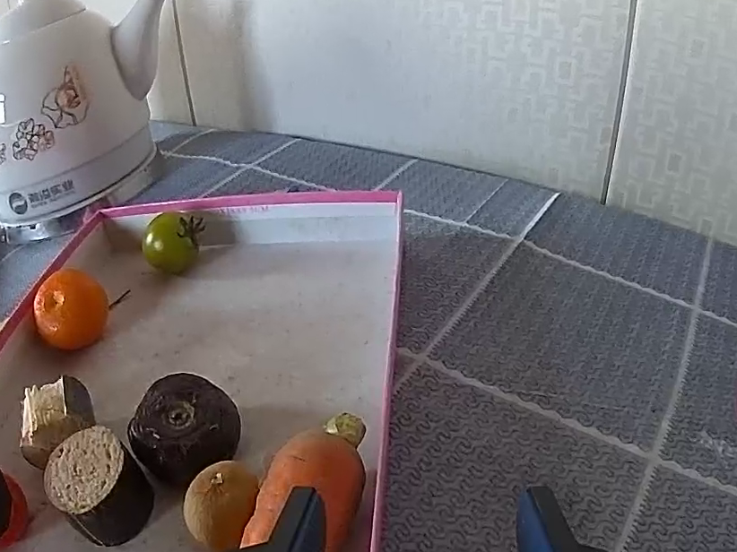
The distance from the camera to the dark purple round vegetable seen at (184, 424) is 17.8 cm.
